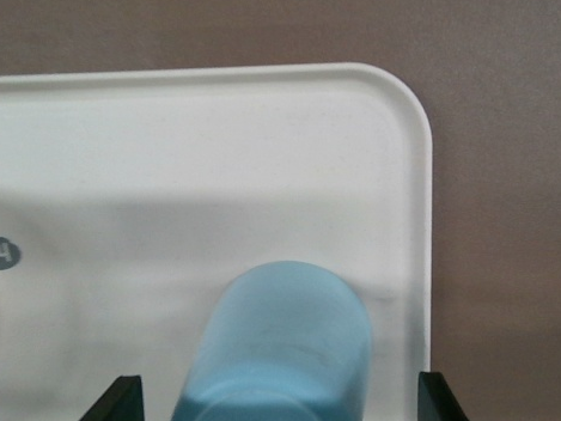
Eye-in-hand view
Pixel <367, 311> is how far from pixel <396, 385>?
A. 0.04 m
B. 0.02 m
A.
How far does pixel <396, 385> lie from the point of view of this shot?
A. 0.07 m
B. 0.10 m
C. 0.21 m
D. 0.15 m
C.
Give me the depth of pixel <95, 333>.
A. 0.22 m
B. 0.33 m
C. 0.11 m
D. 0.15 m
A.
